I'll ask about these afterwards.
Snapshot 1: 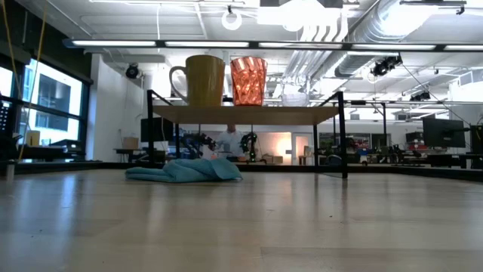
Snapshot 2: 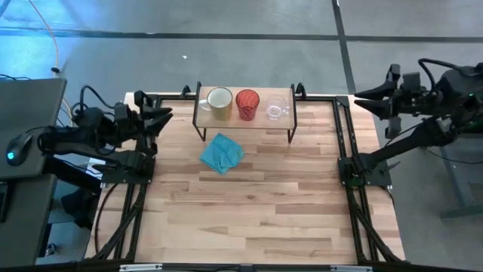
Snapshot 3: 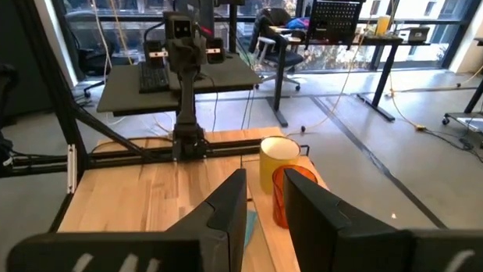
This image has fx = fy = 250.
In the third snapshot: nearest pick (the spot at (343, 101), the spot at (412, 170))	The spot at (412, 170)
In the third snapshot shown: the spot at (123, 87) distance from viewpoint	1.31 meters
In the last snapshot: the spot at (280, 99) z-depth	3.40 meters
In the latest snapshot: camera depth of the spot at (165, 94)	1.25 meters
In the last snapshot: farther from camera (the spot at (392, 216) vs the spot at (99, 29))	The spot at (99, 29)
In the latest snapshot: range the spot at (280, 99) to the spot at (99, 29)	2.35 meters
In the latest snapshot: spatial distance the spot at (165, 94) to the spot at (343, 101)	2.79 meters
